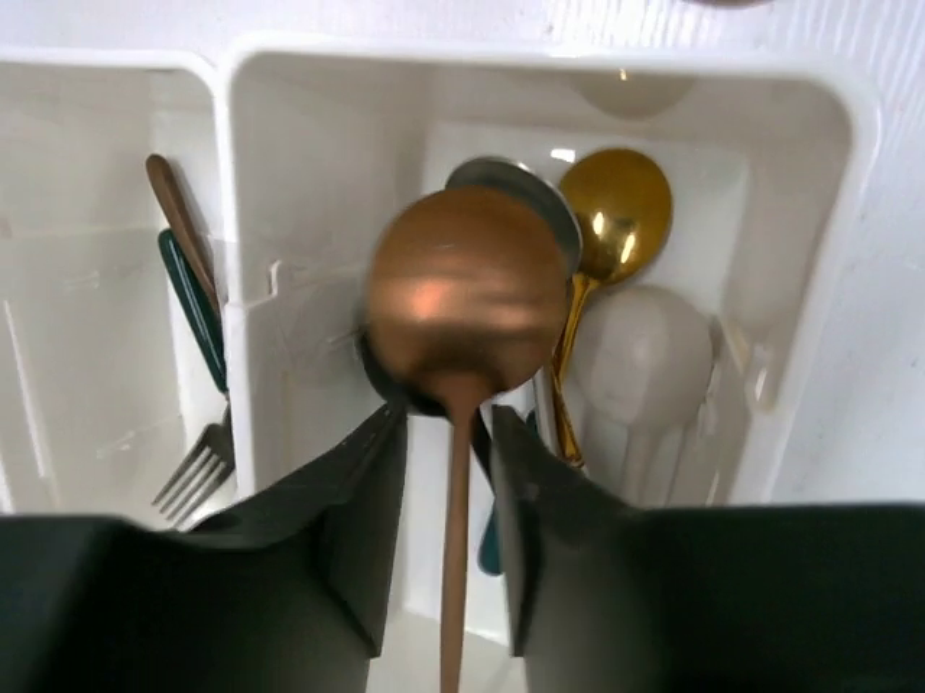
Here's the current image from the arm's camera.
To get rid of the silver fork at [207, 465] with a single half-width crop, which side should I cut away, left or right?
Left
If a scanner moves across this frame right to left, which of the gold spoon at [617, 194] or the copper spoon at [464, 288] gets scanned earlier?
The gold spoon
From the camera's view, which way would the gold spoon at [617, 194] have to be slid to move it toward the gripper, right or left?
Left
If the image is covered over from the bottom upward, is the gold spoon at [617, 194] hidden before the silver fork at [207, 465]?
No
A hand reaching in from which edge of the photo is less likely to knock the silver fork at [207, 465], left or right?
Right
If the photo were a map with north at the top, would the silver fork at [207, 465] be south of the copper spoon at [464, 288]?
Yes
